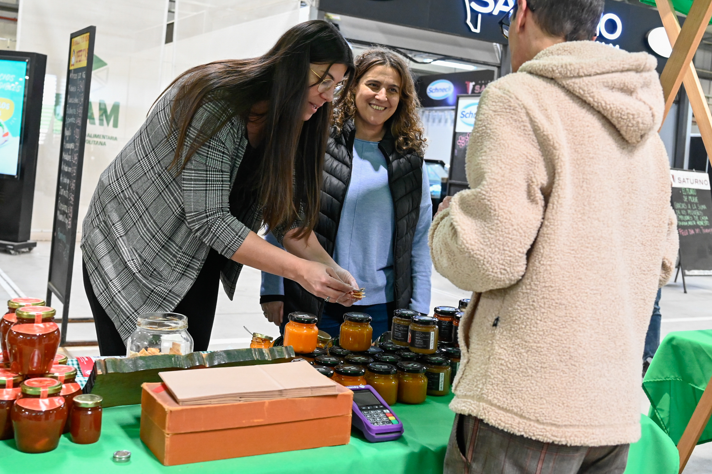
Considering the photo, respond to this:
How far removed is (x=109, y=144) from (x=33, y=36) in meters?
1.37

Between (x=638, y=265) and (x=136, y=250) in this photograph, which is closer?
(x=638, y=265)

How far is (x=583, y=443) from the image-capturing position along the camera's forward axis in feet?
3.65

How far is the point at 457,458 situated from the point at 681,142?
917 cm

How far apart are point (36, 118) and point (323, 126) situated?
19.4ft

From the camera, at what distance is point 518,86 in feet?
3.58

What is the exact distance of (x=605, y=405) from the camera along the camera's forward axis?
3.73 feet

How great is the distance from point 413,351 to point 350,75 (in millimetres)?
768

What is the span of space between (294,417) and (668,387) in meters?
2.18

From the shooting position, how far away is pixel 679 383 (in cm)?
288

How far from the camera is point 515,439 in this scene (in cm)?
114

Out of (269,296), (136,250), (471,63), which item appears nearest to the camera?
(136,250)

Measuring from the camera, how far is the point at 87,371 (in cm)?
163

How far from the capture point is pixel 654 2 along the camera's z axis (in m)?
2.84

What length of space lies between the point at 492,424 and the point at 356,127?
1.63 metres

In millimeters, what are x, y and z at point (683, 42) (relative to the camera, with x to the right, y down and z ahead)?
(888, -527, 1848)

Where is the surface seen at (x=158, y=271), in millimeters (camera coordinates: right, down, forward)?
(-514, 89, 1824)

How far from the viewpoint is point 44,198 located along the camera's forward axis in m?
7.96

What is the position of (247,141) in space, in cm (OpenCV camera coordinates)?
(-29, -25, 184)

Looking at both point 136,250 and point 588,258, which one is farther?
point 136,250

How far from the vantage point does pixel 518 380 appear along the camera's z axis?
111 cm

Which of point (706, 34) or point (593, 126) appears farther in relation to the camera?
point (706, 34)

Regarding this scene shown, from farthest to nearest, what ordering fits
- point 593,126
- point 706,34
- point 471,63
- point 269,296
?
point 706,34, point 471,63, point 269,296, point 593,126
